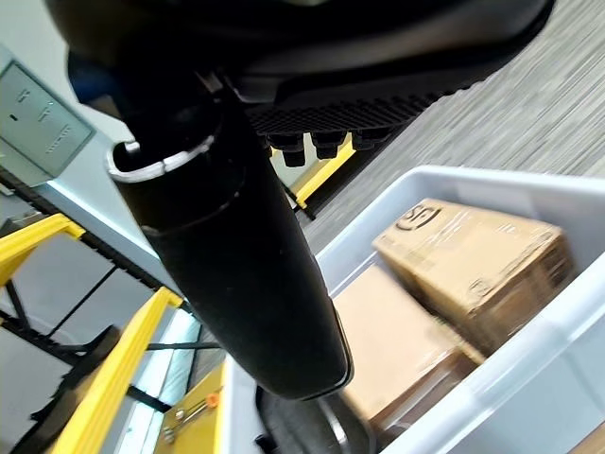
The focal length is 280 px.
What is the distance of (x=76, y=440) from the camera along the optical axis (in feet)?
1.68

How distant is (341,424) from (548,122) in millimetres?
1277

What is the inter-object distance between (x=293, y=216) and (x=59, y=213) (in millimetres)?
1175

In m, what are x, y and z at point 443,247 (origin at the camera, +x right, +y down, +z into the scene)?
(0.211, 0.019, 0.424)

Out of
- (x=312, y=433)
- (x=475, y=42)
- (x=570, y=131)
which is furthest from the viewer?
(x=570, y=131)

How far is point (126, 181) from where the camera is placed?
47 mm

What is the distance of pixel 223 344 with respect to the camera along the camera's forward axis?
0.07 m

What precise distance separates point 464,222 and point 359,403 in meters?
0.30

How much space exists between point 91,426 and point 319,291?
73.2 cm

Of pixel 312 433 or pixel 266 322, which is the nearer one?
pixel 266 322

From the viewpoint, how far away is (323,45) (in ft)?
0.14

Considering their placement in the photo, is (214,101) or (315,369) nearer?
(214,101)

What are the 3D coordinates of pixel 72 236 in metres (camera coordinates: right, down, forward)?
(-0.747, 0.008, 0.927)

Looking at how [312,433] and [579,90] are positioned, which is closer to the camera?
[312,433]

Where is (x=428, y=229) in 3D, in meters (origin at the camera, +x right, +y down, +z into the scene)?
(0.209, -0.009, 0.470)

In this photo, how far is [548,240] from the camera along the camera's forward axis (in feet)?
1.06

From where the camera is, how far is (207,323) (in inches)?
2.50

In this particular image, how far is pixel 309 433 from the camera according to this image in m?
0.39

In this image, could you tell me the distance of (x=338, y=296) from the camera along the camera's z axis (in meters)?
0.56

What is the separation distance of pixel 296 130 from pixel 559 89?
1.58 m

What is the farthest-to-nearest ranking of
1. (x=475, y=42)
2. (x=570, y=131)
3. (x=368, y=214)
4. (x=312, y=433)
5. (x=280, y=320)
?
(x=570, y=131) > (x=368, y=214) > (x=312, y=433) > (x=280, y=320) > (x=475, y=42)

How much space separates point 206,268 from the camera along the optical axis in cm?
5.4

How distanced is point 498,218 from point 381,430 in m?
0.32
